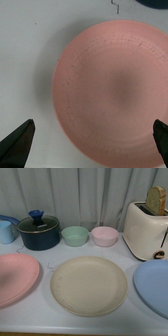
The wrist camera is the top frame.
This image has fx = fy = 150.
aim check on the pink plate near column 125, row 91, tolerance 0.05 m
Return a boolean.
False
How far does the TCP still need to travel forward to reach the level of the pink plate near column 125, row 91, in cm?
11.9 cm.
